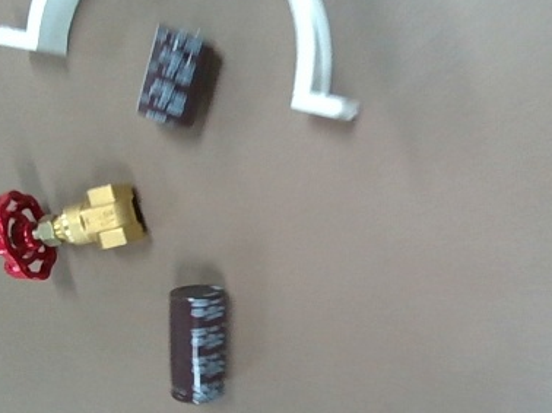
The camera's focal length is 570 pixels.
**In this gripper camera view, is the brown capacitor at (199, 310) narrow enough to fit between fingers that open to 1.4 centimetres?
A. Yes
B. No**
B

**In the camera view, which way is the brown capacitor at (199, 310) from the red-handled brass valve at (105, 219): left or right?
A. left
B. right**
B

**Regarding the picture, is the red-handled brass valve at (105, 219) down or up from the brown capacitor at (199, 310)?
A. down
B. up**
B

